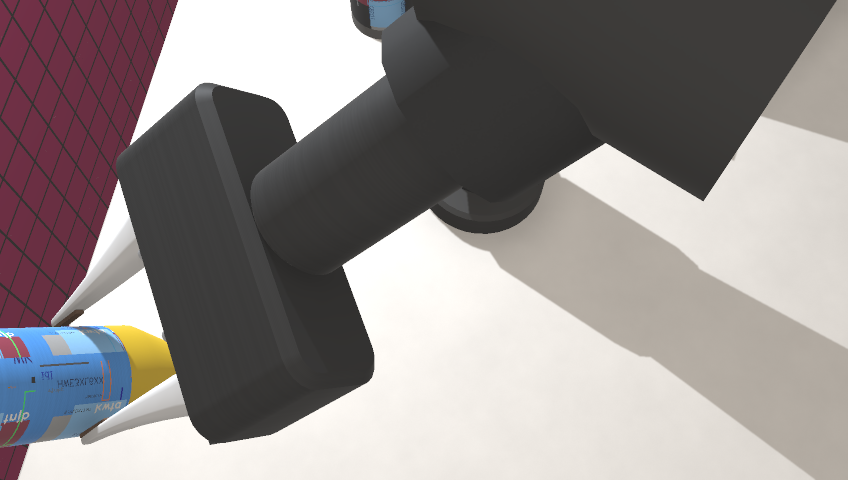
Measured from the camera, point x=502, y=221 sits behind point x=408, y=170 by 53.4 centimetres.
Measured from the camera, point x=389, y=241 sits behind the bottle @ x=73, y=378 by 46.1 centimetres.
Measured from the camera, point x=525, y=215 sits behind point x=241, y=343 by 52.6 centimetres.
Measured from the camera, point x=371, y=395 sits behind point x=57, y=418 by 40.7 centimetres.
A string stretched from point x=371, y=395 to the bottle @ x=73, y=378 would measure 42.2 centimetres.
